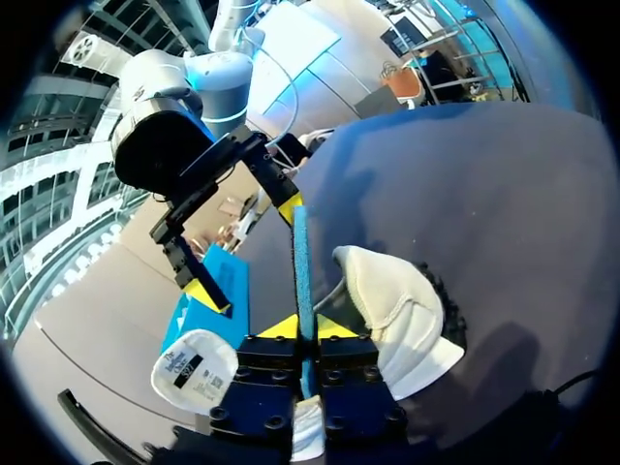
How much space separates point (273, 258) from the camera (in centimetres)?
51.9

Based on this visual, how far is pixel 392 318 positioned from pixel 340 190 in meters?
0.39

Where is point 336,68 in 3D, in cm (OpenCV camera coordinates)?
(26.2, -156.4, 140.7)

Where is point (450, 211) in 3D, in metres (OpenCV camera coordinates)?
(0.161, -0.029, 0.190)

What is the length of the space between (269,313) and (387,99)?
1.42 metres

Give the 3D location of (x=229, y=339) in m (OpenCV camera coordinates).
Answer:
(-0.148, 0.191, 0.330)

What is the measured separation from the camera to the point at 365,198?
0.35m

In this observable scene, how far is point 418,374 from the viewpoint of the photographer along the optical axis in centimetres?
10.6

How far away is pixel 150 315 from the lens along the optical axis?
1470 millimetres

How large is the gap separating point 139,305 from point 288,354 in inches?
87.64

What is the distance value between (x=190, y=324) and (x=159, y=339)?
1.83 metres

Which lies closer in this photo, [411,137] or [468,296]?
[468,296]

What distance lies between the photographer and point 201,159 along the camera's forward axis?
0.460 ft

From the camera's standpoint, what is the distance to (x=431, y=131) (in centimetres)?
29.0

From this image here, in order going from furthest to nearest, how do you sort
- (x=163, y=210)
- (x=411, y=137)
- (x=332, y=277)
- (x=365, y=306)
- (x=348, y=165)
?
(x=163, y=210)
(x=348, y=165)
(x=411, y=137)
(x=332, y=277)
(x=365, y=306)

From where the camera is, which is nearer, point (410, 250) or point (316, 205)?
point (410, 250)

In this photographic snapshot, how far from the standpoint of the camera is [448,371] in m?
0.11

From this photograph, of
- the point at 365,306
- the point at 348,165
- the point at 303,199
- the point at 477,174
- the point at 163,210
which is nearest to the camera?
the point at 365,306

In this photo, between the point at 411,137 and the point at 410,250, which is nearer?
the point at 410,250

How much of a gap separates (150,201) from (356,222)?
2.62 metres

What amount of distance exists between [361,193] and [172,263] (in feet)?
1.07

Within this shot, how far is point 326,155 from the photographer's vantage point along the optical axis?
698 millimetres

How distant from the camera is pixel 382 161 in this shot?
0.37 m
